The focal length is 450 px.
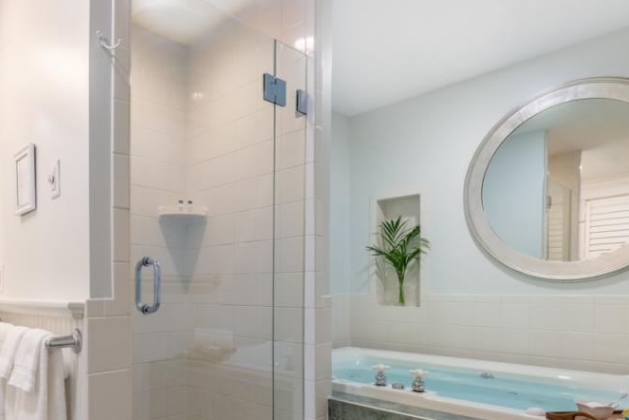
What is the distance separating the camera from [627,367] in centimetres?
282

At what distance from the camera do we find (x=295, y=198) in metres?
2.09

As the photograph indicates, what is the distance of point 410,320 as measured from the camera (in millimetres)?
3507

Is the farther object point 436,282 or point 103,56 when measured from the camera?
point 436,282

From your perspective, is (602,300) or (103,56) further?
(602,300)

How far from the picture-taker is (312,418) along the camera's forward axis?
194cm

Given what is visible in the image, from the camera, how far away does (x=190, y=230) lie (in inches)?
70.9

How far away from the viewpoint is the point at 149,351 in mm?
1578

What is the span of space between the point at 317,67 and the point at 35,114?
125 cm

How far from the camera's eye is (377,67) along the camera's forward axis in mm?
3331

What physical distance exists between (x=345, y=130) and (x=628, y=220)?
6.52 feet

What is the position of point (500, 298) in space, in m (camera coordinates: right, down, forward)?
(1.17, 0.61, 3.22)

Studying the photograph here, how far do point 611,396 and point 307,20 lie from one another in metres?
2.38

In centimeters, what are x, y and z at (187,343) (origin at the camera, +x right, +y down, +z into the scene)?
(-54, 56, 176)

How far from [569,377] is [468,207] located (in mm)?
1209

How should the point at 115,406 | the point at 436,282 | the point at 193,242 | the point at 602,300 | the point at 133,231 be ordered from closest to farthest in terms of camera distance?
the point at 115,406 < the point at 133,231 < the point at 193,242 < the point at 602,300 < the point at 436,282

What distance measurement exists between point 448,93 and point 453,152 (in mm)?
438

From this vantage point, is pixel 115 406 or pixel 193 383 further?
pixel 193 383

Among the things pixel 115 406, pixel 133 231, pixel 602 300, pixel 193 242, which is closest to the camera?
pixel 115 406

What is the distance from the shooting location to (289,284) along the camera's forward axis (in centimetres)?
203

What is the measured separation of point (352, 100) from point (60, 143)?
2.72 m

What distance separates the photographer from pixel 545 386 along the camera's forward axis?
2.76 metres

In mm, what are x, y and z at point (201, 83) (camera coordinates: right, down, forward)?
(-508, -545, 1979)
